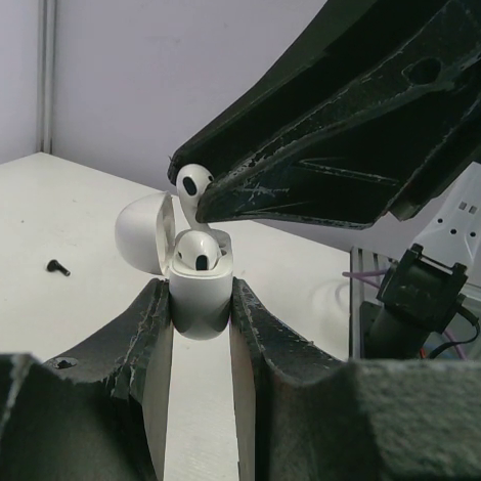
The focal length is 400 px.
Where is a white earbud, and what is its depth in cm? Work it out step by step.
Location: (197, 250)
Edge pixels: (178, 241), (217, 260)
Size in the image = √((217 − 178)² + (260 − 241)²) = 43 px
True size ≈ 1.4 cm
Depth = focal length × true size ÷ size in the image = 400 × 1.4 ÷ 43 = 13.0 cm
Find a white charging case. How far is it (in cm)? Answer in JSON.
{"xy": [144, 227], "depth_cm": 12.5}
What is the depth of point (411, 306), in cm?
45.4
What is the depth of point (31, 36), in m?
0.799
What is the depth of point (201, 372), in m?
0.433
